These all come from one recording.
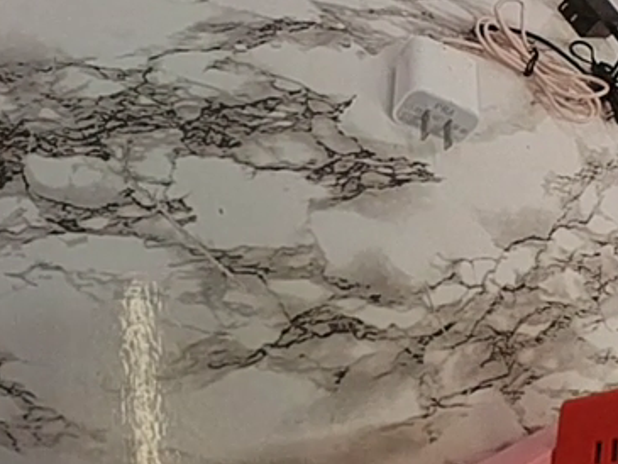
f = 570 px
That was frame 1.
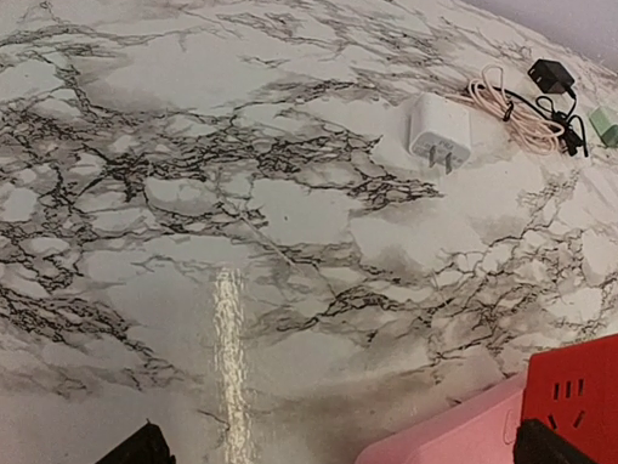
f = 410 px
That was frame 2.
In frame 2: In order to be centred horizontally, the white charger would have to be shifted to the left.
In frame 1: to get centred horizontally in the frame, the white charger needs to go left.
